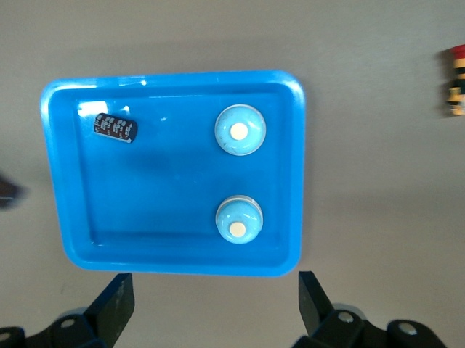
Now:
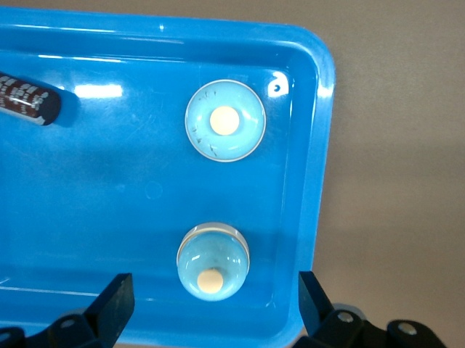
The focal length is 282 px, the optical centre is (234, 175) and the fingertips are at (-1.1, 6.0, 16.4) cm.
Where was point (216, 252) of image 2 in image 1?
[240, 213]
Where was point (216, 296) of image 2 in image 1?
[242, 239]
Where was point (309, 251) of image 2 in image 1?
[299, 212]
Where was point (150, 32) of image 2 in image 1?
[190, 82]
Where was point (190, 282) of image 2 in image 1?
[225, 231]
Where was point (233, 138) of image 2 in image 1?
[245, 141]
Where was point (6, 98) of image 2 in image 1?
[111, 130]
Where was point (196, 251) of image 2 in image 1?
[227, 212]
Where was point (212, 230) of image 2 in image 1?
[237, 199]
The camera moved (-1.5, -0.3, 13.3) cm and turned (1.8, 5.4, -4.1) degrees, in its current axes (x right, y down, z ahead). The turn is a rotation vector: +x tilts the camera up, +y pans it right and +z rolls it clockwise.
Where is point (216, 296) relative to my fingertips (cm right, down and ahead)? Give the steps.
Match in image 1: (242, 239)
Lens distortion: small
Corrected for the turn = (242, 239) rotated by (-1.8, -5.4, 4.1) degrees = (210, 248)
Parallax in y = 248 - 296 = -48 px
Pixels from centre = 248 - 175 = 73 px
Depth = (focal length · move down - pixels from centre · move ahead) / parallax = (282 · (-0.3) - 73 · 13.3) / (-48) = (-84.6 - 970.9) / (-48) = -1055.5 / (-48) = 22.0 cm
Right of the camera = (x - centre x) · depth / focal length = (216 - 234) · 22.0 / 282 = -1.4 cm
Down from the camera = (y - centre y) · depth / focal length = (296 - 175) · 22.0 / 282 = 9.4 cm
From the fingertips = (right, down, depth) - fingertips = (-1.4, 9.4, 22.0) - (-1.1, 6.0, 16.4) = (-0.3, 3.4, 5.6) cm
Would the fingertips close on that exact spot? no
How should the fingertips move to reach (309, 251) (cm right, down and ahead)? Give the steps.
Match in image 1: (299, 212)
Lens distortion: small
Corrected for the turn = (299, 212) rotated by (-1.8, -5.4, 4.1) degrees = (269, 224)
Parallax in x = 269 - 309 = -40 px
Pixels from centre = 269 - 234 = 35 px
Depth = (focal length · move right - pixels from centre · move ahead) / parallax = (282 · (-1.5) - 35 · 13.3) / (-40) = (-423 - 465.5) / (-40) = -888.5 / (-40) = 22.2 cm
Right of the camera ≈ 6.0 cm
Down from the camera ≈ 6.1 cm
From the fingertips = (right, down, depth) - fingertips = (6.0, 6.1, 22.2) - (-1.1, 6.0, 16.4) = (7.1, 0.1, 5.8) cm
Would the fingertips close on that exact spot? no
